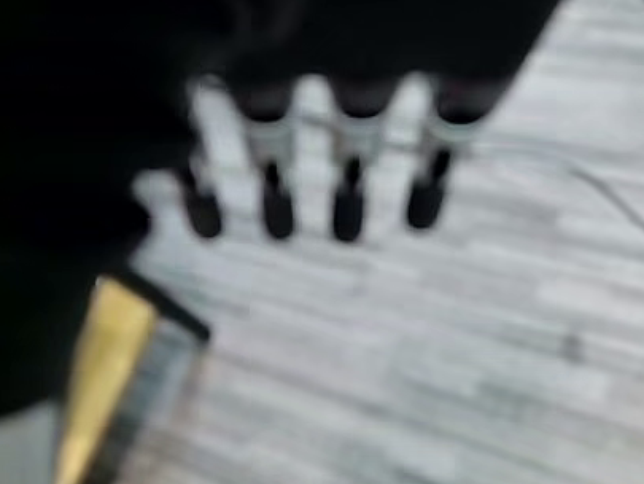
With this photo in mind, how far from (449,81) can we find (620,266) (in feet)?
1.47

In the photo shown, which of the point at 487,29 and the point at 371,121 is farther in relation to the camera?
the point at 371,121

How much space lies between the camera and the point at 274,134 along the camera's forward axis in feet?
0.45

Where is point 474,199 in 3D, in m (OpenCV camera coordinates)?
(0.166, -0.045, 0.526)

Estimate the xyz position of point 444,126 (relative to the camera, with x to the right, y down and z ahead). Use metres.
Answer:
(0.028, -0.026, 0.113)

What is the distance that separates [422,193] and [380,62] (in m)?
0.07

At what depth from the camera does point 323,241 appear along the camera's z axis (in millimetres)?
553

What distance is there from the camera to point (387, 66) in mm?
84

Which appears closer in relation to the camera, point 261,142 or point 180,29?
point 180,29

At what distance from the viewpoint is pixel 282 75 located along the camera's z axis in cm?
8.9

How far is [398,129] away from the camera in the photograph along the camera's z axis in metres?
0.59

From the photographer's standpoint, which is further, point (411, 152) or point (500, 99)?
point (411, 152)

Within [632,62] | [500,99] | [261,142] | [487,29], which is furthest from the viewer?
[632,62]

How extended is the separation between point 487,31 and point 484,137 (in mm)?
513

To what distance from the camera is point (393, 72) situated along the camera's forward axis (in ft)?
0.28

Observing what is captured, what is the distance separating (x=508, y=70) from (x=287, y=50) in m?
0.04

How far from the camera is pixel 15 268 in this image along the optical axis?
2.32 inches

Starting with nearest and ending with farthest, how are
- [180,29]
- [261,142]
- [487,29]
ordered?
[180,29], [487,29], [261,142]

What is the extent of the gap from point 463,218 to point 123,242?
1.596 ft

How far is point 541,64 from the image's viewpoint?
579 millimetres

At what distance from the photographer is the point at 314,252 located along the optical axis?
0.55 meters

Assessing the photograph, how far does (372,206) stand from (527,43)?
47.3cm

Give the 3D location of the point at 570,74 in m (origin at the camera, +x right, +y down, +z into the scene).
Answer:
(0.281, -0.188, 0.563)
